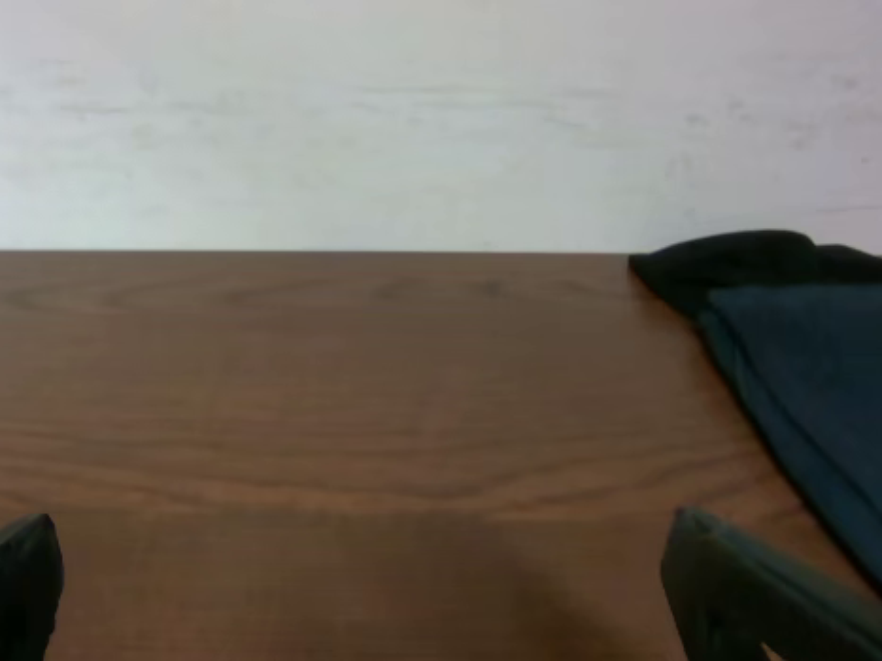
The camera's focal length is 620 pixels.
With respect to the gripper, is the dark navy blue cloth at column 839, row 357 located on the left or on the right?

right

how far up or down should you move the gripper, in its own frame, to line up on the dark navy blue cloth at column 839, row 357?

97 mm down

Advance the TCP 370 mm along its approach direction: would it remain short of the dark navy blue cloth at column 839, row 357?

no

